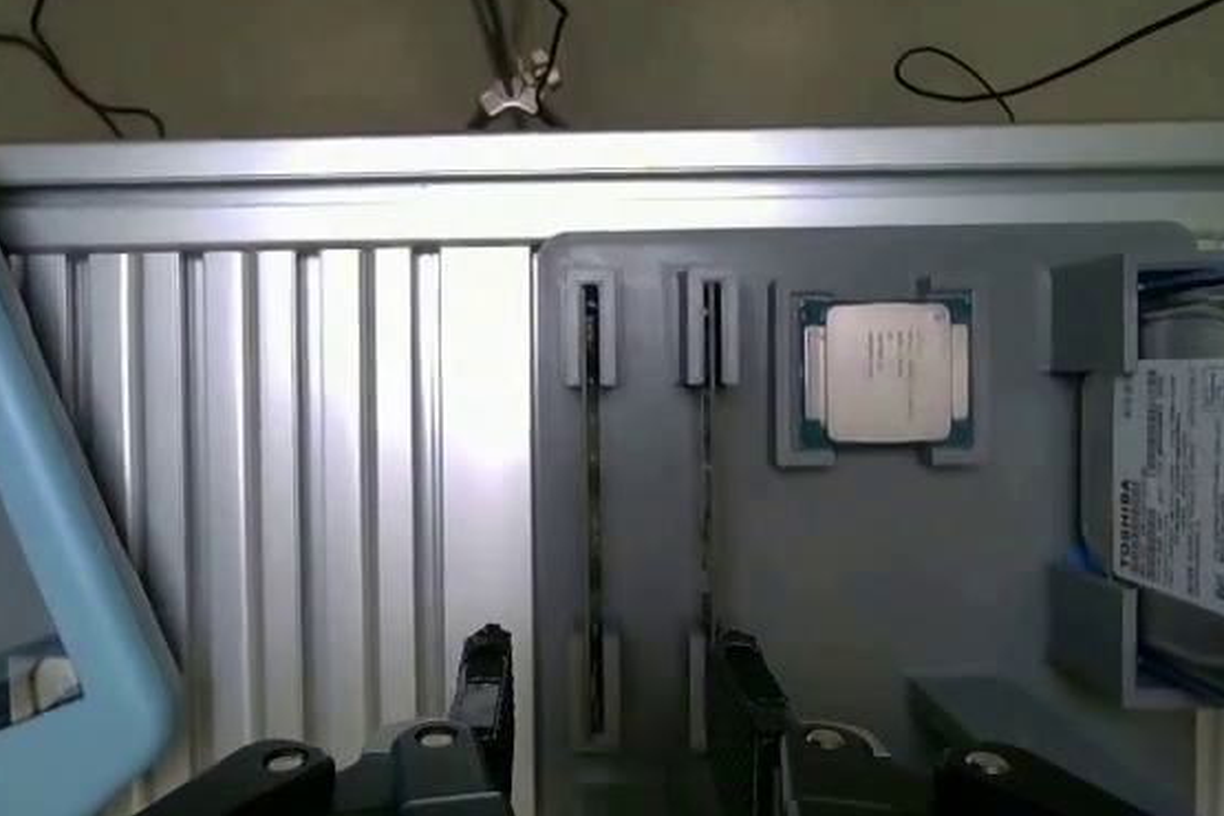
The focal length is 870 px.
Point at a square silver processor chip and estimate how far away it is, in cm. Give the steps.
Location: (883, 362)
Opposite edges: (886, 303), (886, 442)
Size in the image = 442 - 303 = 139 px
True size ~ 4.2 cm
Distance from the camera = focal length * true size / size in the image = 870 * 4.2 / 139 = 26.3 cm
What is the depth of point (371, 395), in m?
0.286
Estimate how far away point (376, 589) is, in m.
0.287
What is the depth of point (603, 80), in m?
1.123
